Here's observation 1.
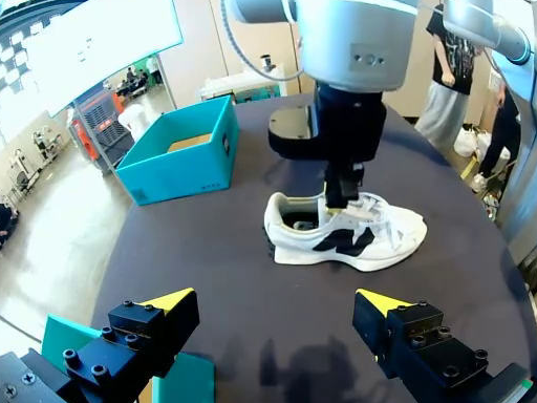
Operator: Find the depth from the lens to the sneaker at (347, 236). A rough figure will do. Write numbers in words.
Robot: Thirty-two centimetres
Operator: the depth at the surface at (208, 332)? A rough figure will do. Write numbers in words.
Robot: Thirty-one centimetres
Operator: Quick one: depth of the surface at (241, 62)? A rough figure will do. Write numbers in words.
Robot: Two hundred twelve centimetres
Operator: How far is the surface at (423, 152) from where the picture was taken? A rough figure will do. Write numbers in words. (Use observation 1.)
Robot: Fifty-four centimetres
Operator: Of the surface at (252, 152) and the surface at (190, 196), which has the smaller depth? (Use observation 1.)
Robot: The surface at (190, 196)
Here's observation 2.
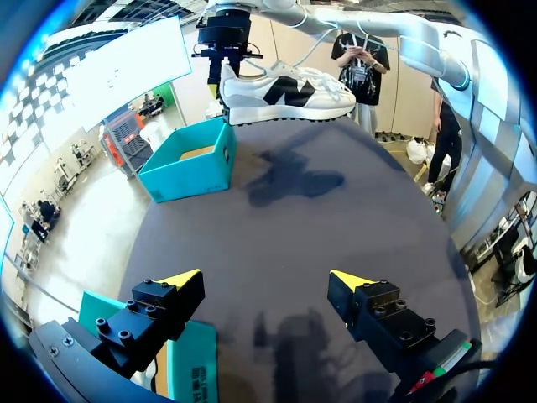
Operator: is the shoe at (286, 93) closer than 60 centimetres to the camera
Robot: Yes
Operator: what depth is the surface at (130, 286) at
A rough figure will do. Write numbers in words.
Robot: Thirty-five centimetres
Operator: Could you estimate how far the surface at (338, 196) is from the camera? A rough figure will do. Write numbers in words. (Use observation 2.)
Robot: Forty-seven centimetres
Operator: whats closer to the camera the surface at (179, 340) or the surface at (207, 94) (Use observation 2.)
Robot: The surface at (179, 340)
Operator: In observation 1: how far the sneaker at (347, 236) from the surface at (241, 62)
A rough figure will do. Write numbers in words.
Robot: Two hundred forty-five centimetres
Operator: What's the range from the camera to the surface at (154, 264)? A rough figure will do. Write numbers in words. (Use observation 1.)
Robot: Forty-three centimetres
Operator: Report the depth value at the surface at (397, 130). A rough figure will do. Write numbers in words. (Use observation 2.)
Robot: One hundred ninety-nine centimetres
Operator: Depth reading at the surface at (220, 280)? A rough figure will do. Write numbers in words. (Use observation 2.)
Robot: Thirty-five centimetres
